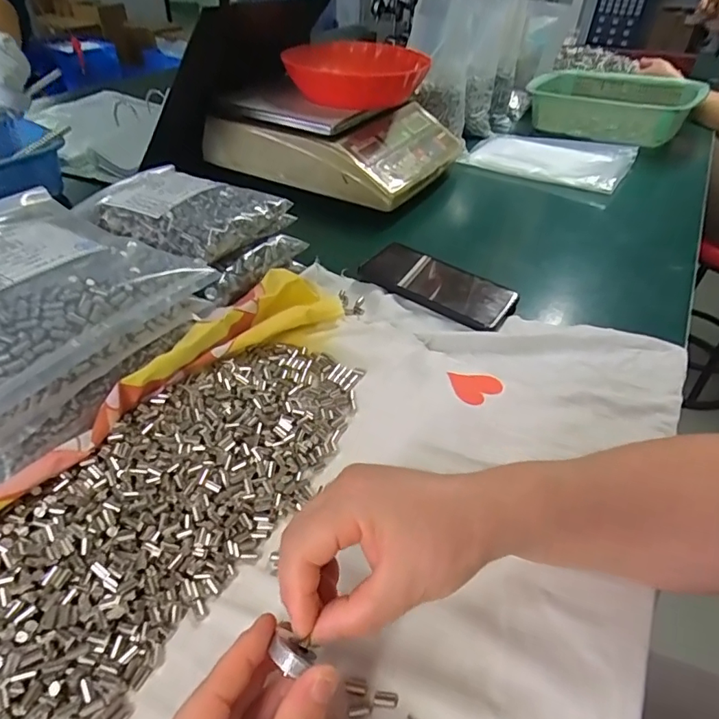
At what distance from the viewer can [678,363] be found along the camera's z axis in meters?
0.47

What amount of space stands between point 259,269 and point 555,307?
0.31 meters

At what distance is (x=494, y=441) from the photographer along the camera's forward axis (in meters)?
0.39

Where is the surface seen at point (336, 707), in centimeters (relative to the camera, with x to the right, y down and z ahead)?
(-1.2, 17.6, 25.3)

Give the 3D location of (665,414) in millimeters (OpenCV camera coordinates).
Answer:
(252, 45, 414)

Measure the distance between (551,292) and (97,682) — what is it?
52.2cm

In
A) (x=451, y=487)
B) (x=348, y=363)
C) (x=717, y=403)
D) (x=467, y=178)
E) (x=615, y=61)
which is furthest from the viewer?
(x=717, y=403)

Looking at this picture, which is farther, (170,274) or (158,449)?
(170,274)

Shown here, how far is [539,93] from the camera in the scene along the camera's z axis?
963mm

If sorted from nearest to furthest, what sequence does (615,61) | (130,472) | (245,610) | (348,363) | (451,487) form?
1. (451,487)
2. (245,610)
3. (130,472)
4. (348,363)
5. (615,61)

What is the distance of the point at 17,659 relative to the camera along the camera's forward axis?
0.831ft

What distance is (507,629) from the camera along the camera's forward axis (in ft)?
0.94

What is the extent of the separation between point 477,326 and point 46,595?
0.40m

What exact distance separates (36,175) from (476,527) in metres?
0.73

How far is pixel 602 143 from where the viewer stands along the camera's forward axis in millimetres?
885

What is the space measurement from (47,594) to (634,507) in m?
0.32

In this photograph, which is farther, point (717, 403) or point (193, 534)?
point (717, 403)

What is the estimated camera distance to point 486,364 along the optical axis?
0.46 metres

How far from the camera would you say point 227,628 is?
280mm

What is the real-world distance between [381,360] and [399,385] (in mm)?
32

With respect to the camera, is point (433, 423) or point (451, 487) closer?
point (451, 487)

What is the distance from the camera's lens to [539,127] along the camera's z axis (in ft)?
3.26

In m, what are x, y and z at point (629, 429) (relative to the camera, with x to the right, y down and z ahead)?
(0.215, 0.056, 0.401)
